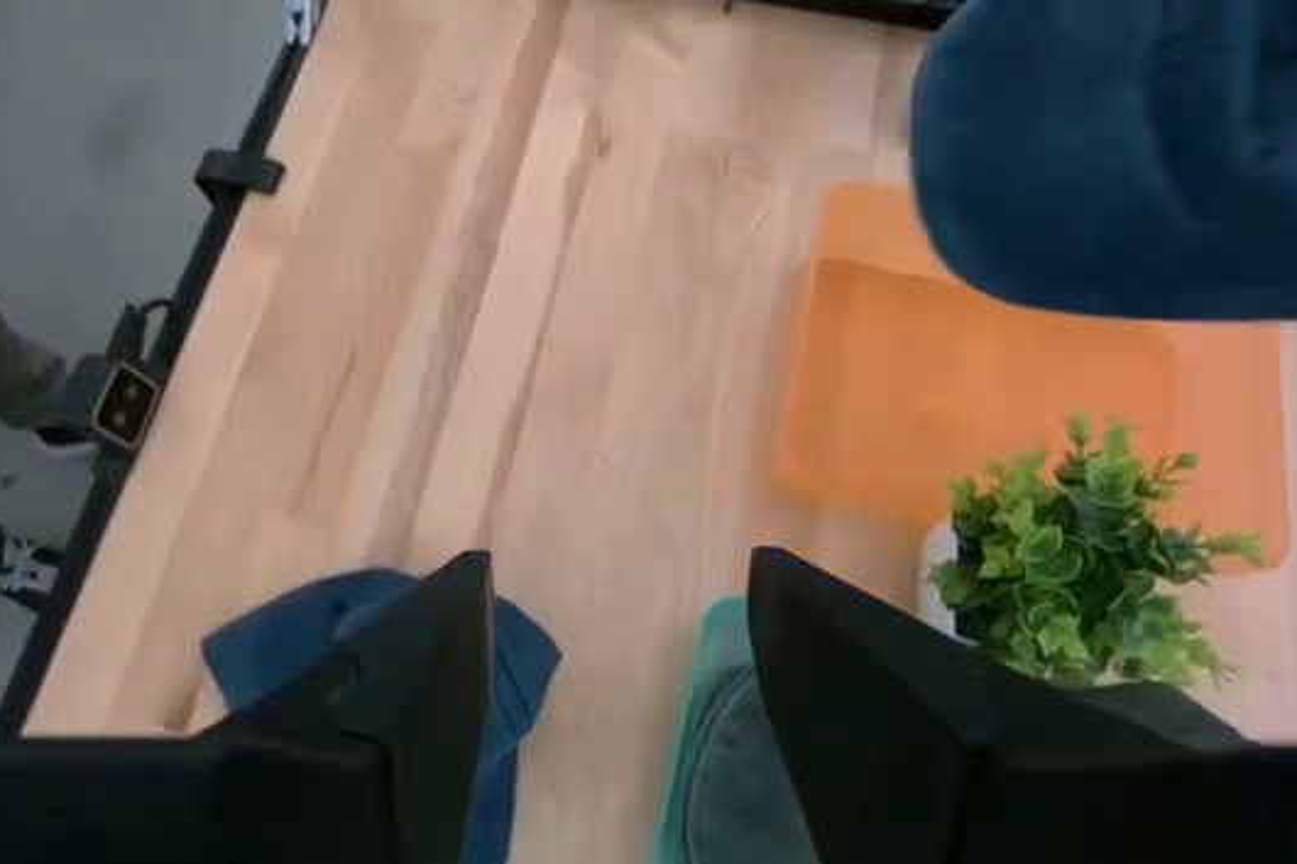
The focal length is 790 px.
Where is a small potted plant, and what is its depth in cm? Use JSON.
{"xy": [1060, 571], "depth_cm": 32.4}
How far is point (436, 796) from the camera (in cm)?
7.5
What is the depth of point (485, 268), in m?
0.53
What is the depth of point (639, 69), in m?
0.58
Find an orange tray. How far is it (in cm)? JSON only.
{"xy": [940, 378], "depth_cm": 49.6}
